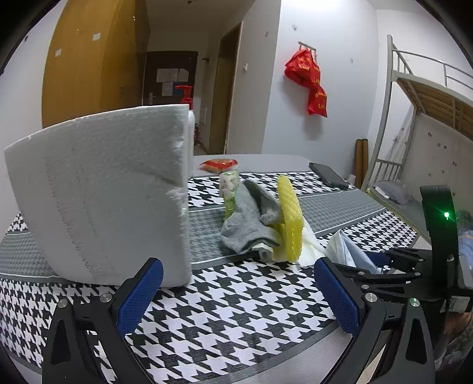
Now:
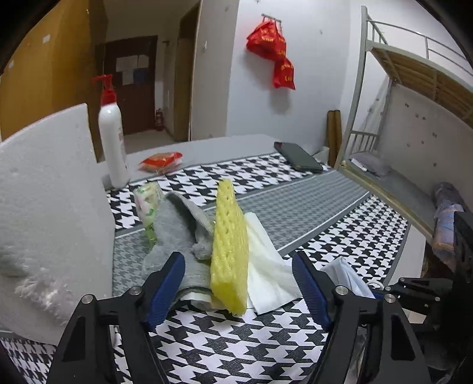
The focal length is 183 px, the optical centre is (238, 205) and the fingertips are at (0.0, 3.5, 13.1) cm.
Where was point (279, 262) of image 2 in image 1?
[315, 239]
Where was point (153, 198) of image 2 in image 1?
[235, 181]
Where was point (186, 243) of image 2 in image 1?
[256, 213]
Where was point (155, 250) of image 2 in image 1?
[235, 215]
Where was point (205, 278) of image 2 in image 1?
[272, 235]
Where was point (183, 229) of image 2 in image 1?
[254, 205]
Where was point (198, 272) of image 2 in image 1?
[267, 231]
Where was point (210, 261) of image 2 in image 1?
[276, 224]
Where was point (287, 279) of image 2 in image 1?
[320, 247]
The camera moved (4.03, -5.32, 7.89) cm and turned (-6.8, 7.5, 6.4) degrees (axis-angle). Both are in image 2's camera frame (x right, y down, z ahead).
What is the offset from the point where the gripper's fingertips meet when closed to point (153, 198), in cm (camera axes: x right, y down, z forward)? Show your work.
Match in image 1: (235, 181)
Lens distortion: too large to triangulate
Depth by eye ≈ 16.2 cm
Right of the camera ≈ -8.1 cm
Down from the camera ≈ -0.6 cm
From the fingertips = (right, down, depth) - fingertips = (-8.1, -0.6, 16.2) - (0.0, 3.5, 13.1) = (-8.1, -4.1, 3.1) cm
Between the fingers? no
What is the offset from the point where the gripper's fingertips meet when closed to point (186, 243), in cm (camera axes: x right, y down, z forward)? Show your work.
Match in image 1: (256, 213)
Lens distortion: small
Corrected for the turn = (256, 213) rotated by (6.8, -7.5, -6.4) degrees = (232, 191)
Shift in y = 191 - 243 = -52 px
Pixels from centre = 191 - 205 = -14 px
Depth = (focal length × move down - pixels from centre × move ahead) / shift = (183 × (-5.32) - (-14) × 7.89) / (-52) = (-973.56 - (-110.46)) / (-52) = -863.1 / (-52) = 16.6 cm
Right of the camera ≈ -4.8 cm
Down from the camera ≈ 3.6 cm
From the fingertips = (right, down, depth) - fingertips = (-4.8, 3.6, 16.6) - (0.0, 3.5, 13.1) = (-4.8, 0.1, 3.5) cm
Between the fingers? no
